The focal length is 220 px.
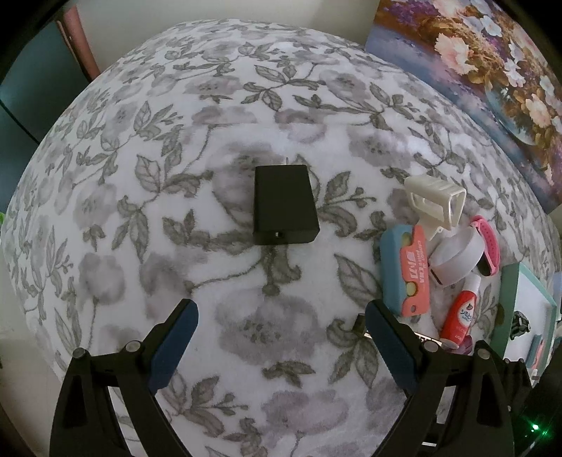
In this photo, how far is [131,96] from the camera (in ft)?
0.668

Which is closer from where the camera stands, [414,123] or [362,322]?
[362,322]

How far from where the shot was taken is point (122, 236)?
0.501 feet

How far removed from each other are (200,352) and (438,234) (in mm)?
230

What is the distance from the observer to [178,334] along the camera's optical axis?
0.085 metres

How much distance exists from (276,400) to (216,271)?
107mm

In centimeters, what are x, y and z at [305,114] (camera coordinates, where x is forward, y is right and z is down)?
(19.2, 2.6, -12.9)

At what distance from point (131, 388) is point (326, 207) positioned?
0.543 ft

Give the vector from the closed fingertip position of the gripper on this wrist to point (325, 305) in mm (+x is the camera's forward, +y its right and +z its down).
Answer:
(18, 33, 11)

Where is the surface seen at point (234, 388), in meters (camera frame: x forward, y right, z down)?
(0.129, -0.034, 0.108)

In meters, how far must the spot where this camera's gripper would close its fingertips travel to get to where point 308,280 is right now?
0.031

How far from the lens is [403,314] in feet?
0.424

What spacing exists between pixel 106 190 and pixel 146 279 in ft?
0.366

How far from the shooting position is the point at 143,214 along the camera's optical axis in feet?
0.521

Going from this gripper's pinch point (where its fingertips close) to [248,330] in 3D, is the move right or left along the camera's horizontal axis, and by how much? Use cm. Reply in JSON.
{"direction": "left", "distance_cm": 2.2}

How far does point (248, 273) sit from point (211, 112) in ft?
0.552

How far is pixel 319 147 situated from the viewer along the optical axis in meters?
0.179

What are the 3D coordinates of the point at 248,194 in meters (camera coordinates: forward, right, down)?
(0.166, -0.025, -0.037)

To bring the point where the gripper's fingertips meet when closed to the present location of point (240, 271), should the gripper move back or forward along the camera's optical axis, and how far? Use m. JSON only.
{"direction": "forward", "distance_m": 0.021}

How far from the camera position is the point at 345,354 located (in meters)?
0.139

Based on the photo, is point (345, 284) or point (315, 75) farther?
point (315, 75)

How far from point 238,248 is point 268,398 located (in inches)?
4.56

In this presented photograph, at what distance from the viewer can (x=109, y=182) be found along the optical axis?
0.545 feet

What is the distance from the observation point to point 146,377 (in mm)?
53
